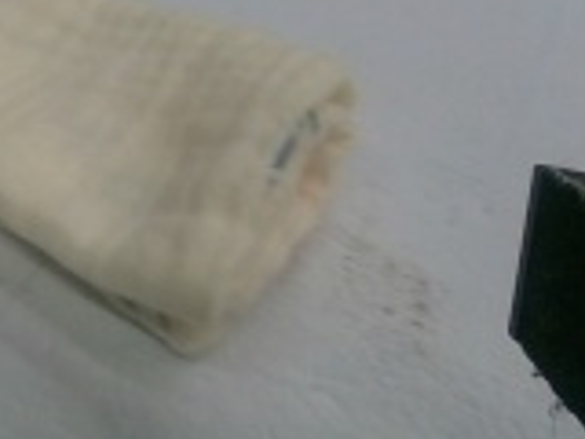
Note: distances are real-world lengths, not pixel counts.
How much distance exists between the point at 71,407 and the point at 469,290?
86 millimetres

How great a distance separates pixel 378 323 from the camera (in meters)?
0.167

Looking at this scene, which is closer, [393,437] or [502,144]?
[393,437]

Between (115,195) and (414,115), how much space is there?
0.295 feet

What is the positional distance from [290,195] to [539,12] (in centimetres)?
13.2

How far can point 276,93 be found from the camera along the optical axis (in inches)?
6.01

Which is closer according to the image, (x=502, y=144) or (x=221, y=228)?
(x=221, y=228)

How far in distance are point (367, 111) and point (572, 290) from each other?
0.375 ft

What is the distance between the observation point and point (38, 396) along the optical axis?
142mm

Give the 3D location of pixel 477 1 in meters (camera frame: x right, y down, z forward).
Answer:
(0.053, -0.065, 0.246)

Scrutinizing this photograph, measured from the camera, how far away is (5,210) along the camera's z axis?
0.483ft

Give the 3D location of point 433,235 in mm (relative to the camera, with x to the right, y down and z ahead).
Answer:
(30, 3, 184)

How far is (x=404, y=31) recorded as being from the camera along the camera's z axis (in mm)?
231

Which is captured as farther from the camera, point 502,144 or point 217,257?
point 502,144

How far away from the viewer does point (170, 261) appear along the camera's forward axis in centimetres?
13.5

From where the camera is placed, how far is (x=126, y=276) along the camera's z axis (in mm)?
139

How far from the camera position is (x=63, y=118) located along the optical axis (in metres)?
0.162

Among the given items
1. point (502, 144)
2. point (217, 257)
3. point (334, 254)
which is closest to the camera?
point (217, 257)

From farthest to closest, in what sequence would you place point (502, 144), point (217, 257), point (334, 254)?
point (502, 144) > point (334, 254) > point (217, 257)

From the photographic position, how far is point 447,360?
0.539 feet

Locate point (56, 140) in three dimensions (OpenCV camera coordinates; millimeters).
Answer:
(-48, -16, 156)

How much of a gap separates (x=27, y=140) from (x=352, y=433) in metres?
0.084
